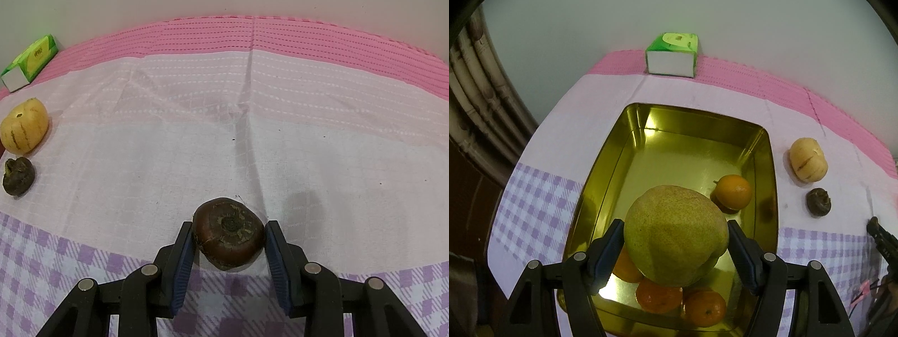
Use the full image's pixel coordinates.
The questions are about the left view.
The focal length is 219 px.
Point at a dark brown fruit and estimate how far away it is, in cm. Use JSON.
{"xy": [229, 237], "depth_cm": 9.9}
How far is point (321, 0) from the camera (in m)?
0.257
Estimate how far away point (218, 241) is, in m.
0.097
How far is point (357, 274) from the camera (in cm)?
10.0
